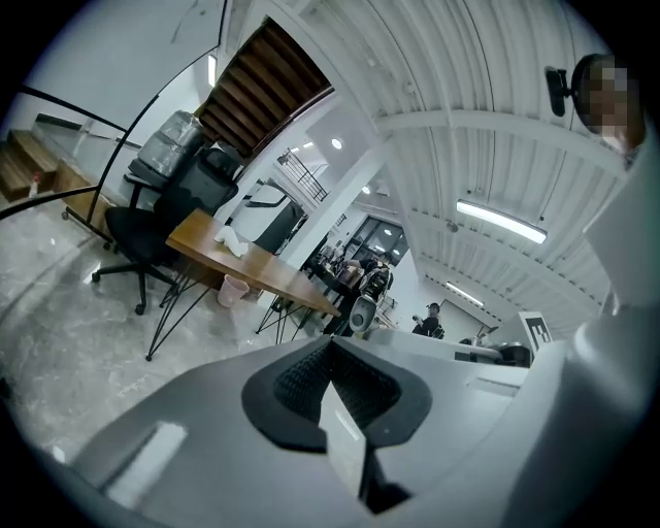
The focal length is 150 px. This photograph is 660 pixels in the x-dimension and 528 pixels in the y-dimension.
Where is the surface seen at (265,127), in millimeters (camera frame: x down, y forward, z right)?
(-2291, 2047, -1071)

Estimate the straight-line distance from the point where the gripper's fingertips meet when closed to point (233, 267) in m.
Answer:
0.569

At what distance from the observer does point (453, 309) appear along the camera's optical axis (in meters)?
4.716

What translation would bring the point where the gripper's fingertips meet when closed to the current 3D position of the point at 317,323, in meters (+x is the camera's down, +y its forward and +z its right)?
(1.101, 2.710, -0.228)

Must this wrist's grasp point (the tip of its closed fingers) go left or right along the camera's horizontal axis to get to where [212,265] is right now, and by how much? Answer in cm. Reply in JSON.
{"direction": "left", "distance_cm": 41.5}

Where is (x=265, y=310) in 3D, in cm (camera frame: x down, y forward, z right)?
(62.9, 188.1, -81.4)

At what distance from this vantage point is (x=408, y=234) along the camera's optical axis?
3.635 meters

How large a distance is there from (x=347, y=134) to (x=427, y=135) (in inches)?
172.85

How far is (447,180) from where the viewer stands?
1.844 meters

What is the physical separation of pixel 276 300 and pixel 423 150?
114.91 inches

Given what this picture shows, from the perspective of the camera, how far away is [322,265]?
7.726 ft

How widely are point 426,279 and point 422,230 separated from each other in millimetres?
2578

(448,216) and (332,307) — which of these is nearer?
(332,307)

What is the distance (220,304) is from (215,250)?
1.139m

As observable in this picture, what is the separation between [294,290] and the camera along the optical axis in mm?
837

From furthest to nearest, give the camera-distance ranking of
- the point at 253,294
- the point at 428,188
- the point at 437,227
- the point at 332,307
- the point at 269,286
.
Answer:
the point at 437,227 > the point at 428,188 > the point at 253,294 > the point at 332,307 > the point at 269,286

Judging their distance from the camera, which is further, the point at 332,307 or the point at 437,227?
the point at 437,227

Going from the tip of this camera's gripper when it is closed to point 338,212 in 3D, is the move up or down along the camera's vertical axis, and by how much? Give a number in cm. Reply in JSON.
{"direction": "up", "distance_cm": 69.1}

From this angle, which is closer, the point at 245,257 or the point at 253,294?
the point at 245,257

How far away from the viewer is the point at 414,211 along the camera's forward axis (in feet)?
9.843

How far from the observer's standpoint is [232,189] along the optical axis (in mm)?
1043

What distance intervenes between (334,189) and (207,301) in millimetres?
1980

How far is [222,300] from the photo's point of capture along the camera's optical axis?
1.361 meters

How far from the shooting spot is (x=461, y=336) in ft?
13.776

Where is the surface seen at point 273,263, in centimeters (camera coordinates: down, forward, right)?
(0.9, 102.1, -37.2)

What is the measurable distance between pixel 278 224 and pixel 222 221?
757 millimetres

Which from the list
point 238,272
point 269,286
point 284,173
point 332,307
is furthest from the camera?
point 284,173
